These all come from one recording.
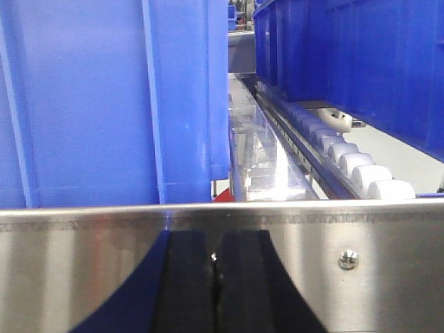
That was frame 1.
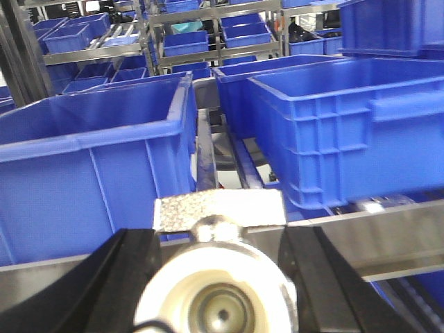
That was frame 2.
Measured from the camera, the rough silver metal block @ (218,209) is 10.5 cm away.
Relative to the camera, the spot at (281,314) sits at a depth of 8.4 cm.
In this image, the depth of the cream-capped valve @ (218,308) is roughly 9.1 cm.
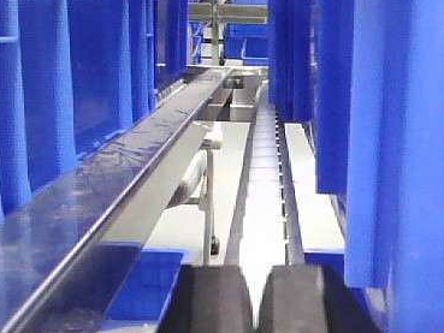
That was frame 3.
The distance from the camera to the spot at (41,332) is 21.0 cm.
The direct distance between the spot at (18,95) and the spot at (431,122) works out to 18.5 cm.
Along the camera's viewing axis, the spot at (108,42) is 47.2 cm out.
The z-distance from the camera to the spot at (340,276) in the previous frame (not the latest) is 8.4 cm.
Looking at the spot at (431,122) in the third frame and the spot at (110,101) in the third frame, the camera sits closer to the spot at (431,122) in the third frame.
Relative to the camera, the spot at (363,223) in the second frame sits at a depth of 49.1 cm.
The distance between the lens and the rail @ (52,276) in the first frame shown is 22.1 cm.
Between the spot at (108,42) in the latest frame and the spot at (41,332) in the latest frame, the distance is 30.4 cm.
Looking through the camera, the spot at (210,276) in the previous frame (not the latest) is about 8.7 cm away.
